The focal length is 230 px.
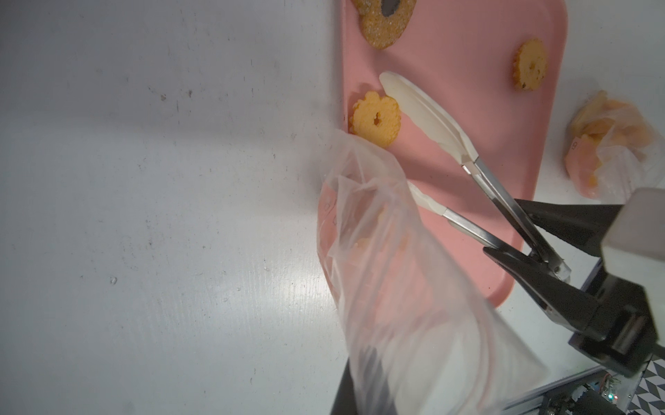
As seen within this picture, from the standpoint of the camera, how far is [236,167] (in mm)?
173

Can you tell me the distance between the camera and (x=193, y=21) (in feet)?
0.48

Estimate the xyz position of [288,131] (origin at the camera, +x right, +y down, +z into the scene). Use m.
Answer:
(-0.045, -0.062, 0.178)

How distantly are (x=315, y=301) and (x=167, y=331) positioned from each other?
0.12 m

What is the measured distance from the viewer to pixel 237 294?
0.650 feet

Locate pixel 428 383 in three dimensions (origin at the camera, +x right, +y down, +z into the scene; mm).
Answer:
(23, 43, 65)

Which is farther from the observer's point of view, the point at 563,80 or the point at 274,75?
the point at 563,80

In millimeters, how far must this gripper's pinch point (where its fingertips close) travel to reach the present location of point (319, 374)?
191

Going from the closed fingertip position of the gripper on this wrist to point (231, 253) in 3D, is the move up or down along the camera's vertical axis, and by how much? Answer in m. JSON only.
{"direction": "up", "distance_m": 0.023}

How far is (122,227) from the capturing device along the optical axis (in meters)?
0.16

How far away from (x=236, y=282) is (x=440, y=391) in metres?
0.18

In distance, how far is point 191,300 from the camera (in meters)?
0.19

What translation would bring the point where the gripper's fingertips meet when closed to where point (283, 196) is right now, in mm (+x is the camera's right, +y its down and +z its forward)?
(-52, -67, 95)

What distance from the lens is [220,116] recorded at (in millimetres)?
162

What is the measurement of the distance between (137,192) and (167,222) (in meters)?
0.03

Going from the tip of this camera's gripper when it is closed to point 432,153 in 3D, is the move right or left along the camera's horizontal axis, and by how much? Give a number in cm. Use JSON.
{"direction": "right", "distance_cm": 8.2}

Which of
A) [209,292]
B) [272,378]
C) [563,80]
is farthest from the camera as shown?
[563,80]

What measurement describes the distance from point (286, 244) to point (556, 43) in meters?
0.33

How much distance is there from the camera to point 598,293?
154mm

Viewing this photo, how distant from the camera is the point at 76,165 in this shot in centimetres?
14.5

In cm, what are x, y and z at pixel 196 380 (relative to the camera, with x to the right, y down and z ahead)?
(-13.4, 13.5, 20.5)

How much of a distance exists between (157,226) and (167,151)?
50 mm

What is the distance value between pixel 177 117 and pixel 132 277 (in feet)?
0.37

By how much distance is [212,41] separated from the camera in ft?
0.50

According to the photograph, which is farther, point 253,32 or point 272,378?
point 272,378

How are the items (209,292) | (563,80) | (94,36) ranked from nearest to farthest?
(94,36), (209,292), (563,80)

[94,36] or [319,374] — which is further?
[319,374]
